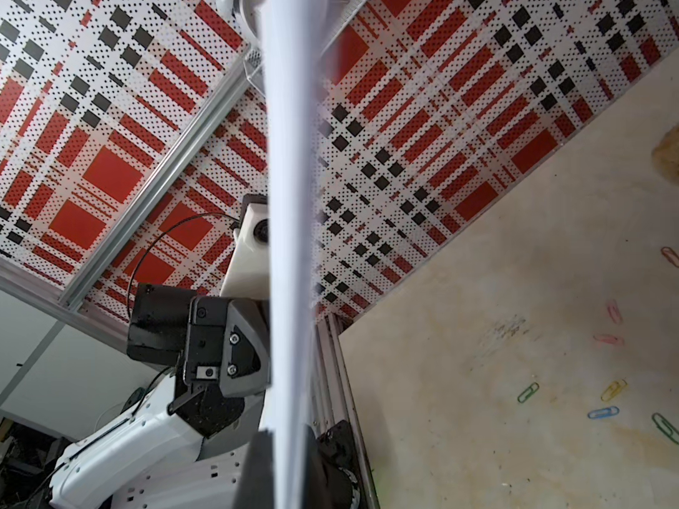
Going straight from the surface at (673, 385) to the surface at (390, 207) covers 16.6 inches.
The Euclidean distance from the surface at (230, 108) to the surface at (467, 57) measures 13.9 inches.
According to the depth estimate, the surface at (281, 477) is 3.1 inches from the camera.
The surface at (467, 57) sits 25.1 inches from the camera.
